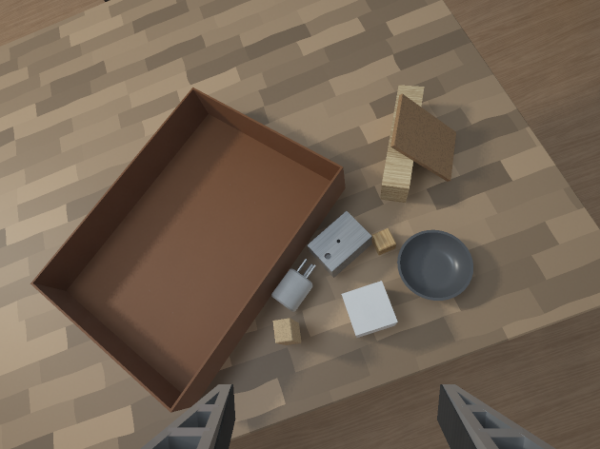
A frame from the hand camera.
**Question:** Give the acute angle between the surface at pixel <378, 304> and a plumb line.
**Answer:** Approximately 90 deg

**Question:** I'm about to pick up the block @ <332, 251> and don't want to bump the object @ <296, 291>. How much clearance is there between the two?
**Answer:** Approximately 0.7 cm

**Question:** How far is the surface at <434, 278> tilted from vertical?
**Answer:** Approximately 90 deg

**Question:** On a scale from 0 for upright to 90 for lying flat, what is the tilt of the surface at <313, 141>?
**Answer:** Approximately 90 deg

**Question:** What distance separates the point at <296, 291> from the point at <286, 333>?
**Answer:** Approximately 5.4 cm

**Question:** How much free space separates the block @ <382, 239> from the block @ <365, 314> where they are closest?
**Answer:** Approximately 3.8 cm

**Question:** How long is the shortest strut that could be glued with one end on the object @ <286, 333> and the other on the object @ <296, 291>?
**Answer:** Approximately 1.2 cm

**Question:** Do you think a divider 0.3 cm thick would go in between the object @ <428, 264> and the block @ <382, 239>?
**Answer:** Yes

